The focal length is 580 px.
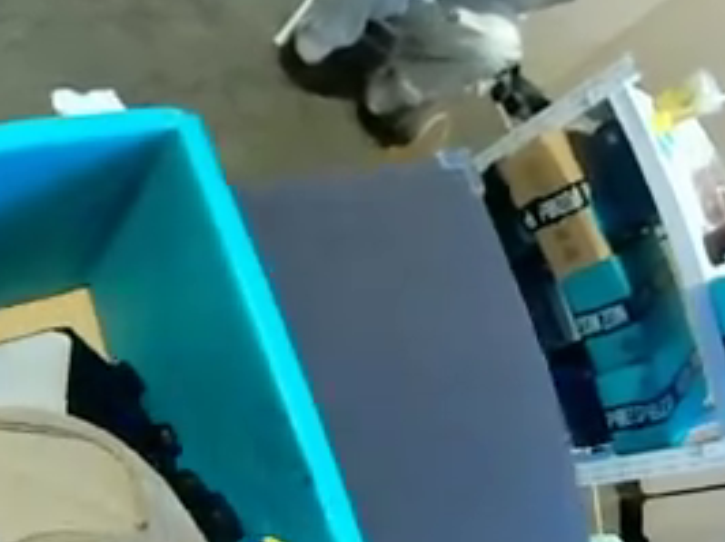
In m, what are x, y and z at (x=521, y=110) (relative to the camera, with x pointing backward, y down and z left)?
(-2.164, -0.633, -0.651)

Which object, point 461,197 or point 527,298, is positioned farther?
point 527,298

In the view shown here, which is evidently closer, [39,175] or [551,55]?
[39,175]

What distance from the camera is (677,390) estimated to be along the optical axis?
1159mm

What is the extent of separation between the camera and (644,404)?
3.687 ft

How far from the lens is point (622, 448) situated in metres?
1.17

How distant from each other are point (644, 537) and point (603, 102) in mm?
1436

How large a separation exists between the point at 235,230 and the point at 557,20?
2.10m

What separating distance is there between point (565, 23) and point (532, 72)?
28.6 centimetres

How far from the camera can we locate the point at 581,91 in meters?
1.14

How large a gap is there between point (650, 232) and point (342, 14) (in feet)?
2.99

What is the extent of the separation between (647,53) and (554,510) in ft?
6.07

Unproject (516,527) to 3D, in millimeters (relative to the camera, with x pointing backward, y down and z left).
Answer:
(-371, 175, -118)

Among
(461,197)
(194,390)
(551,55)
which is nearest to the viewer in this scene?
(194,390)

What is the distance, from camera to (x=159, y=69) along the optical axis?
4.200 feet

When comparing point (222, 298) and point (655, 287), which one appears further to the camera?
point (655, 287)

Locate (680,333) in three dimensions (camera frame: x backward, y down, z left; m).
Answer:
(-1.262, 0.127, -0.797)

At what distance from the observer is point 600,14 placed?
1.81 metres

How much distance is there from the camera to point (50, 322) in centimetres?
22.8

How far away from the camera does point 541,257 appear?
123.7 cm

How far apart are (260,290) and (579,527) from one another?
39.8cm

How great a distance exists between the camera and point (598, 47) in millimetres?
1931

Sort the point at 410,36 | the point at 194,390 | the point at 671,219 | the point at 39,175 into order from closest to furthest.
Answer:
1. the point at 39,175
2. the point at 194,390
3. the point at 671,219
4. the point at 410,36
